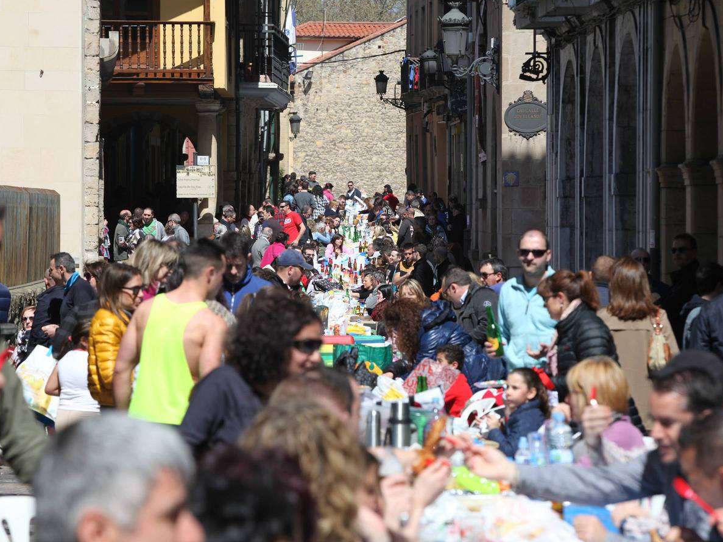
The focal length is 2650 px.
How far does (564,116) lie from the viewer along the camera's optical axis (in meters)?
40.3

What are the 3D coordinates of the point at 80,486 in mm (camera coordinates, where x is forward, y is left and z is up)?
(5288, 561, -429)

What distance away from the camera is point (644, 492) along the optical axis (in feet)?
33.2

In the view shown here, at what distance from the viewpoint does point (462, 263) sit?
39877mm

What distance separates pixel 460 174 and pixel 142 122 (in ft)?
60.9

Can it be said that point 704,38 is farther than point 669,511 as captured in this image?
Yes

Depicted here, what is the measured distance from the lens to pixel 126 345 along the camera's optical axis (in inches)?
491

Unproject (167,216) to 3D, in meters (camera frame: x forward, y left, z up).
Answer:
(65.06, 4.75, 1.34)

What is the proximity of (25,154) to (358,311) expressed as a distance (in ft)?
18.2

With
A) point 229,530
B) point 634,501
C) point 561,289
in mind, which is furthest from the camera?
point 561,289

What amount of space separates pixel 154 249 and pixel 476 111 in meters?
40.7

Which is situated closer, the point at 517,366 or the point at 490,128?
the point at 517,366

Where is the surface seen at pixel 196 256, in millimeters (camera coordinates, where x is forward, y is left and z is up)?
(12007, 747, 65)

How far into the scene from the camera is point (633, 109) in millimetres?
33130

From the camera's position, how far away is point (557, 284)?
1639 cm

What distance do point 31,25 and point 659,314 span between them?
19551 mm

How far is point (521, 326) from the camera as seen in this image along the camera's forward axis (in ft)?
60.1

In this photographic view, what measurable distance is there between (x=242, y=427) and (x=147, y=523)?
3.93 metres

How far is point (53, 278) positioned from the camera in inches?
887

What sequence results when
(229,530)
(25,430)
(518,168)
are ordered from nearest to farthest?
(229,530)
(25,430)
(518,168)

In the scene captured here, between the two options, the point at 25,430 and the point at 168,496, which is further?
the point at 25,430

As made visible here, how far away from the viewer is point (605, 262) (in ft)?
67.0

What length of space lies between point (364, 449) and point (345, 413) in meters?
0.98
